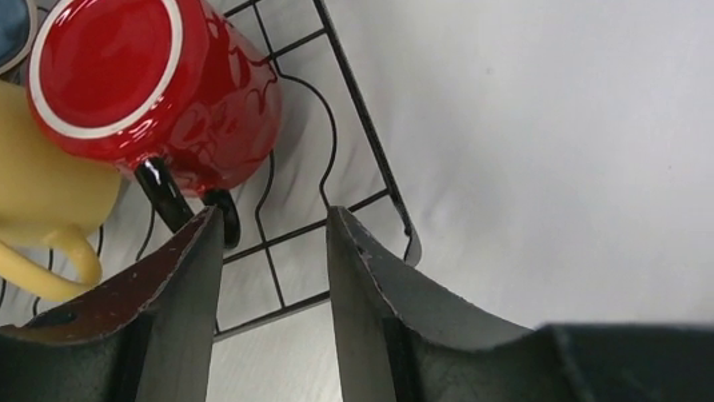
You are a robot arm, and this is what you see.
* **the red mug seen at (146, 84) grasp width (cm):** 7.1
